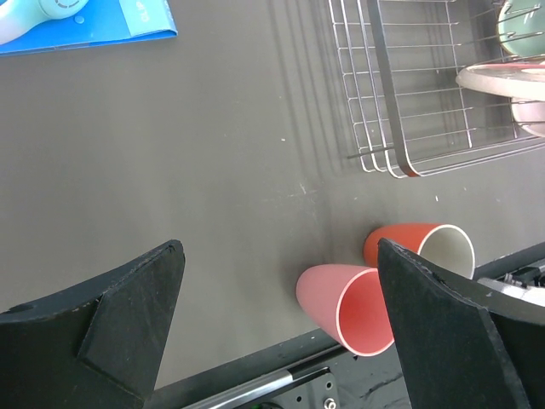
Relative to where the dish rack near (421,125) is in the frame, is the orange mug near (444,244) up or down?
down
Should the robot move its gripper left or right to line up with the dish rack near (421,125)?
right
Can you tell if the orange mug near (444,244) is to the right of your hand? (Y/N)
Y
